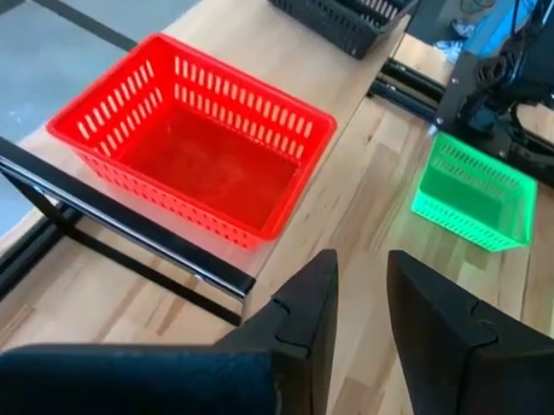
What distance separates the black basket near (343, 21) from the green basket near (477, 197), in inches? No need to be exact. Around 12 in
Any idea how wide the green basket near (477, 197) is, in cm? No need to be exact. Around 15 cm
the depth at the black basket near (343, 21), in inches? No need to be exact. Around 15 in
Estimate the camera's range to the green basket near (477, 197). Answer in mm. Around 558 mm
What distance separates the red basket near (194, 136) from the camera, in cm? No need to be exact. Around 33 cm
